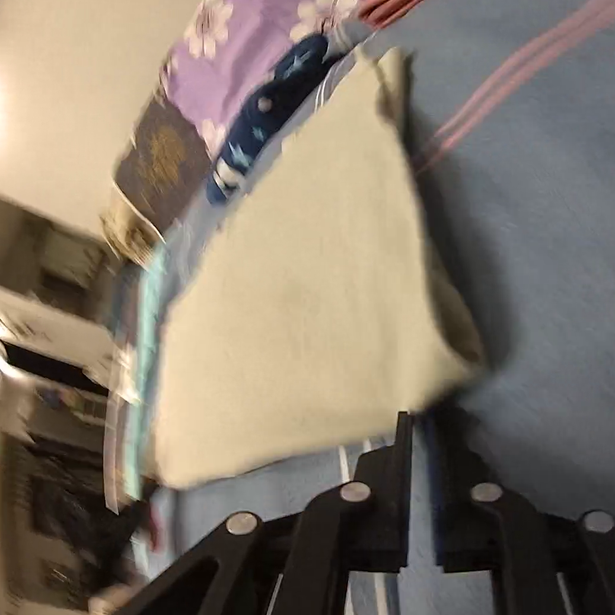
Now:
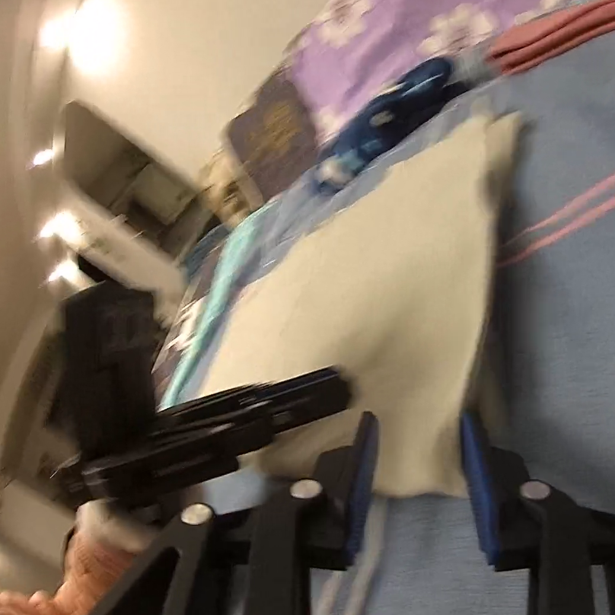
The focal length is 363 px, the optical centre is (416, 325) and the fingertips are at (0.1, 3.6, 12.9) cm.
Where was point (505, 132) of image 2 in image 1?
[391, 63]
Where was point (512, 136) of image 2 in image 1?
[398, 65]
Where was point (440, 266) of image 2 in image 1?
[356, 196]
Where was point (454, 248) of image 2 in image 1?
[365, 175]
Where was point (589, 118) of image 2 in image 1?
[467, 30]
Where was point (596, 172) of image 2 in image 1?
[486, 68]
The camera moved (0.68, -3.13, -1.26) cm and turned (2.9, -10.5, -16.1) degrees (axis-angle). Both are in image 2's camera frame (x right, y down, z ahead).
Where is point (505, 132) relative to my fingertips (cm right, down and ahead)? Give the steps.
Match in image 1: (391, 63)
Lens distortion: too large to triangulate
Depth ≈ 23.8 cm
Right of the camera ≈ 6.7 cm
Down from the camera ≈ -14.5 cm
Offset = (right, down, depth) - fingertips = (6.7, -14.5, 23.8) - (0.1, 3.6, 12.9) = (6.6, -18.1, 10.9) cm
Is that point where the fingertips would close? no
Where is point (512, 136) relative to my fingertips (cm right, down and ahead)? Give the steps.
Match in image 1: (398, 65)
Lens distortion: too large to triangulate
Depth ≈ 23.3 cm
Right of the camera ≈ 7.1 cm
Down from the camera ≈ -13.9 cm
Offset = (right, down, depth) - fingertips = (7.1, -13.9, 23.3) - (0.1, 3.6, 12.9) = (7.0, -17.5, 10.4) cm
Is that point where the fingertips would close? no
